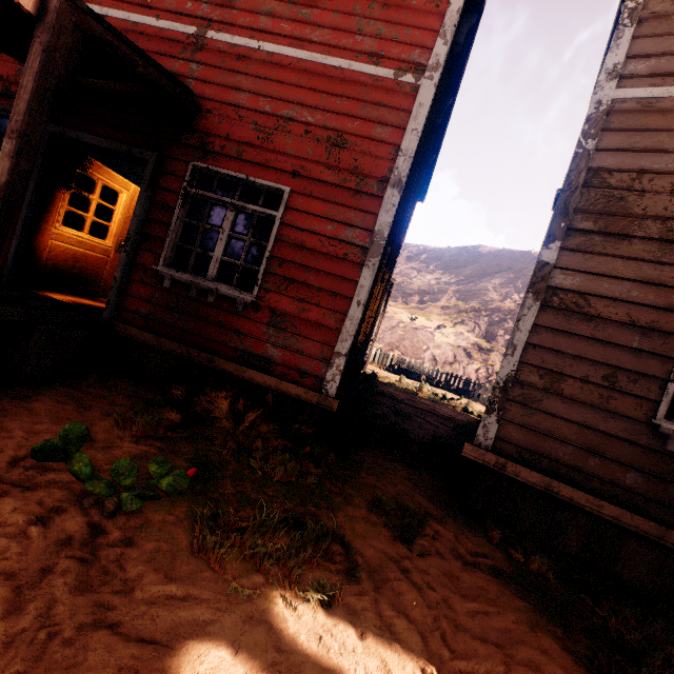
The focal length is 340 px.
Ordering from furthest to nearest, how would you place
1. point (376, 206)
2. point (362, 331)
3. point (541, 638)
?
point (362, 331) > point (376, 206) > point (541, 638)

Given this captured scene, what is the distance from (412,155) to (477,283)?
136 ft

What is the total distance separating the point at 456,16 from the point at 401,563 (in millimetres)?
5806

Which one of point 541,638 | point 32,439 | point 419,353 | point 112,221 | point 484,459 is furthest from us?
point 419,353

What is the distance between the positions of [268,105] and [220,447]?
421 cm

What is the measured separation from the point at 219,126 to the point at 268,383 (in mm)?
3405

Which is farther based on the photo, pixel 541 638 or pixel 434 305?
pixel 434 305

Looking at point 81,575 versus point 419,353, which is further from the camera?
point 419,353

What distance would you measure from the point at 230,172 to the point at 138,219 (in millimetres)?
1372

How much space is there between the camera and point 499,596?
2.55 meters

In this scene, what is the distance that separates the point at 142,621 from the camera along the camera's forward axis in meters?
1.56

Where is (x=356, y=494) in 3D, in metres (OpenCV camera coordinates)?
(0.20, 1.58, 3.38)

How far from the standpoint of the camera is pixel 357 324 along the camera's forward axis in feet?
13.6

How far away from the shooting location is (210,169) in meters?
4.39

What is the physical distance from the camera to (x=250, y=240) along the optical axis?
4.41 m

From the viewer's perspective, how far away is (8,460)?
7.58 feet

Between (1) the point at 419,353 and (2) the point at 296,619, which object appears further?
(1) the point at 419,353

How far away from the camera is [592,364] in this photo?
3.36 m

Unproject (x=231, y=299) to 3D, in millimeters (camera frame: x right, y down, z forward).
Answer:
(-1376, -486, 4383)

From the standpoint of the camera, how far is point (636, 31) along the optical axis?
11.5 feet

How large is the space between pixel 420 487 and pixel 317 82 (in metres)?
5.21

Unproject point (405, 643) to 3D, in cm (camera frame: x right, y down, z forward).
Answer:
(38, 169, 185)

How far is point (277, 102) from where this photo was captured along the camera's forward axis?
14.2 ft
